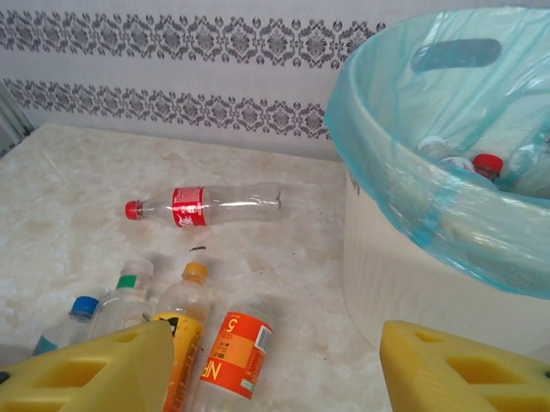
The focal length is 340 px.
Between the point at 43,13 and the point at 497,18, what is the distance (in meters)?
0.677

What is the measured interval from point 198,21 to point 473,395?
585 mm

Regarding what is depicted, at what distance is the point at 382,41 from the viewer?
0.945 feet

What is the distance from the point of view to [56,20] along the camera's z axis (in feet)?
1.896

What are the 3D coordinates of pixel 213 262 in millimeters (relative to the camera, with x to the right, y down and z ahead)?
(-91, 77, 498)

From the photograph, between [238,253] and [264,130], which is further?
[264,130]

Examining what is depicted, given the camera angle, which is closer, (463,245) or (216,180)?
(463,245)

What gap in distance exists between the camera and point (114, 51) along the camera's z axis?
0.595 m

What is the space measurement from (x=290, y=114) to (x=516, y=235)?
0.482 metres

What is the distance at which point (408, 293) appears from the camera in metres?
0.263

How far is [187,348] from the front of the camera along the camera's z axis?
37.0 centimetres

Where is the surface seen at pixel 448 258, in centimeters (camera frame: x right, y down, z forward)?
(10.0, 2.8, 19.4)

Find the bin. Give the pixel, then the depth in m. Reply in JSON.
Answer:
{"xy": [404, 275], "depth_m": 0.252}

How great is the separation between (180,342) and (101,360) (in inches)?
12.77

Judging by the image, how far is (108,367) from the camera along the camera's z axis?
0.216 feet

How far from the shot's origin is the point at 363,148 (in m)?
0.214

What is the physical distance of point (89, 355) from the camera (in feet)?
0.231

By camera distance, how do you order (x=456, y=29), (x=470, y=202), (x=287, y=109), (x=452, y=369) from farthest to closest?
(x=287, y=109) → (x=456, y=29) → (x=470, y=202) → (x=452, y=369)
